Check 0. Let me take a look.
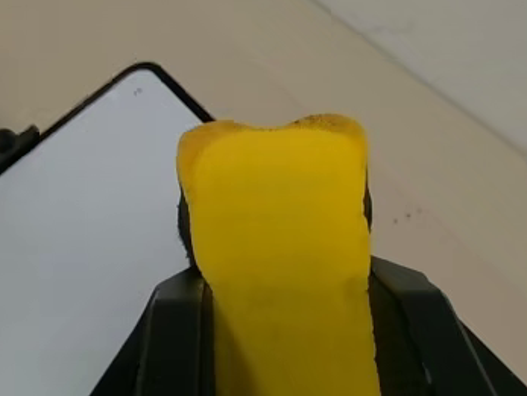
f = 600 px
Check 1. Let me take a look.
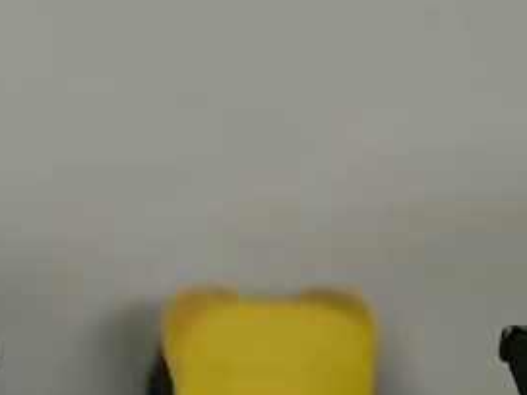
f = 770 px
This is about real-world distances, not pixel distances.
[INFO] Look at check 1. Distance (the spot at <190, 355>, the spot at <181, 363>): 2 mm
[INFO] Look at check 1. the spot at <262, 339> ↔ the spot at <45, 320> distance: 44 mm
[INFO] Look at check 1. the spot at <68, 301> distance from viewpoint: 145 mm
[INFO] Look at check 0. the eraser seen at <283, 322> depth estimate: 86 mm
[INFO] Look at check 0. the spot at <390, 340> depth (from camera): 84 mm
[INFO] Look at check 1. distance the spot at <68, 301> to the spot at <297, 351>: 47 mm
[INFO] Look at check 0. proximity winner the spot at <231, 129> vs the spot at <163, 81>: The spot at <231, 129>
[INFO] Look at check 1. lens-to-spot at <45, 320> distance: 141 mm
